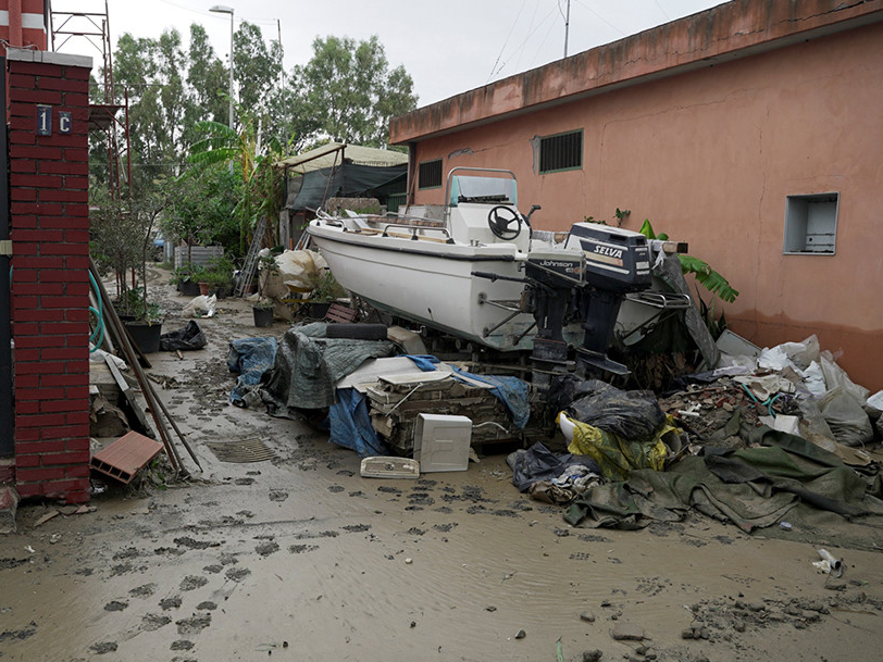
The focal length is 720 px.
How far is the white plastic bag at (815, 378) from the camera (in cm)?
705.9
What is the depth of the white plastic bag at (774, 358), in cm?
746.5
